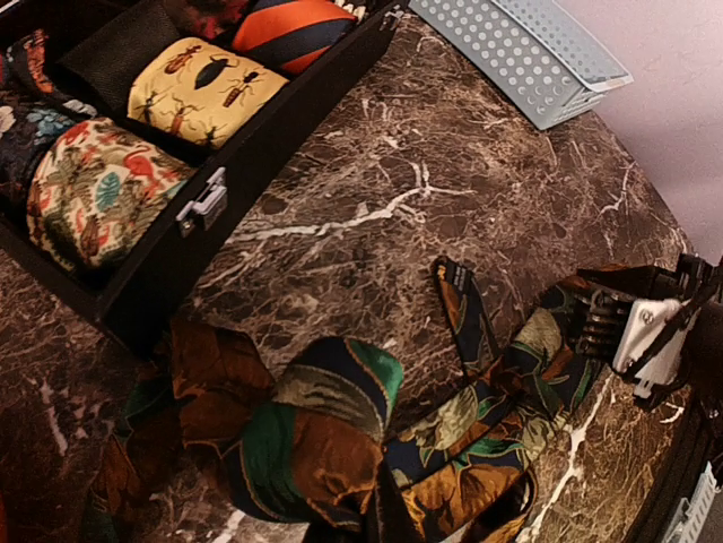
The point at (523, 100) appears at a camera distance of 363 mm.
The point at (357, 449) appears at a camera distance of 80 mm.
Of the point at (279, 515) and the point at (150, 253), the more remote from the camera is the point at (150, 253).
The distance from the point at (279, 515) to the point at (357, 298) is 161 mm.
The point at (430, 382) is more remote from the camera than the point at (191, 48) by 46 mm.
